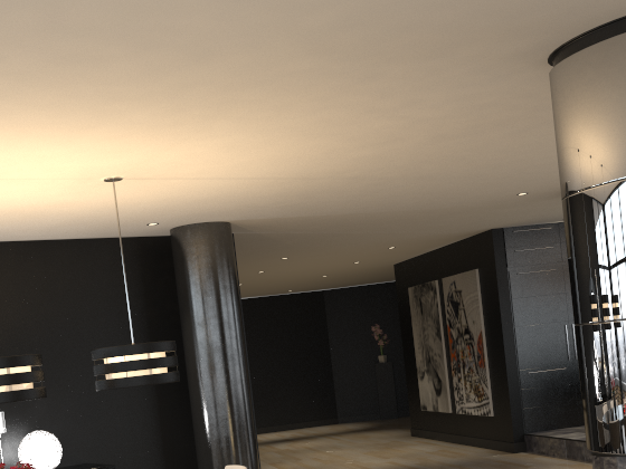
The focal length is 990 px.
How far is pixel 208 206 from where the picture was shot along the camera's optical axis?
7.85m

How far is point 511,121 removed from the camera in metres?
6.19

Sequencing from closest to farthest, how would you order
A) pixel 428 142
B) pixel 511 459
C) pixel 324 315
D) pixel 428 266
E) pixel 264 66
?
pixel 264 66 → pixel 428 142 → pixel 511 459 → pixel 428 266 → pixel 324 315

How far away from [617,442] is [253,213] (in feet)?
15.4

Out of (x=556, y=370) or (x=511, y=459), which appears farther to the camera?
(x=556, y=370)

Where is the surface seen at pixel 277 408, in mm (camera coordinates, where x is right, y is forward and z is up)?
(-693, 19560, -3458)

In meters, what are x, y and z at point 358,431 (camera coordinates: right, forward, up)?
(0.83, 17.46, -3.51)

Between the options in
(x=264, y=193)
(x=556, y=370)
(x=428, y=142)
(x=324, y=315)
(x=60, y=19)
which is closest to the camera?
(x=60, y=19)

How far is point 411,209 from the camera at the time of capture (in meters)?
9.58

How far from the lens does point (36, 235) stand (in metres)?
8.19

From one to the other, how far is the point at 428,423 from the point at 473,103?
32.3ft

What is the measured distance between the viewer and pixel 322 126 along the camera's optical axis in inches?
223

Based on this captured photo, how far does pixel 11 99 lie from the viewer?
14.3 feet

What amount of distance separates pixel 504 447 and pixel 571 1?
888 cm

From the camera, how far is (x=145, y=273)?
29.6 feet

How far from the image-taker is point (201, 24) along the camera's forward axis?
376 centimetres

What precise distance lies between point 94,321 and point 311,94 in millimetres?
4385

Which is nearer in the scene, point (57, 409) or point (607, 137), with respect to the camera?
point (607, 137)

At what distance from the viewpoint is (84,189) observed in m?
6.53

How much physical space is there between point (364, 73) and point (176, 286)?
486 centimetres

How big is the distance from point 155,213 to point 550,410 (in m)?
6.32

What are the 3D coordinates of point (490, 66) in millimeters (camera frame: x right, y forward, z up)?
(823, 4892, 769)

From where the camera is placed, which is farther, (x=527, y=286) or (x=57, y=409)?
(x=527, y=286)
